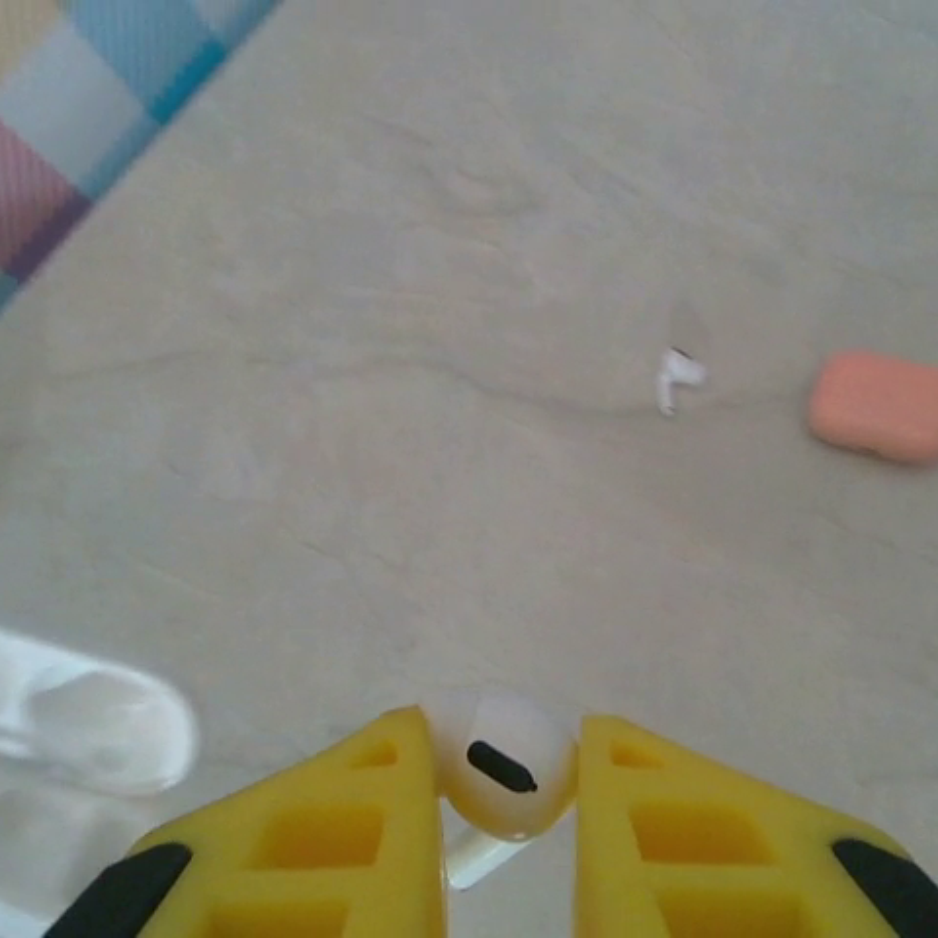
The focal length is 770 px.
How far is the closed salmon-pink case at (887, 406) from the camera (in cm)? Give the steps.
Real span ≈ 4.5 cm
Endpoints: (875, 456), (899, 359)
Apparent span = √((899 - 875)² + (456 - 359)²) = 100 px
Distance from the camera = focal length × real span / apparent span = 770 × 4.5 / 100 = 34.6 cm
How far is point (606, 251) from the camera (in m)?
0.427
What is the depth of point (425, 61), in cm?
53.0
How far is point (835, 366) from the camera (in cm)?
34.6
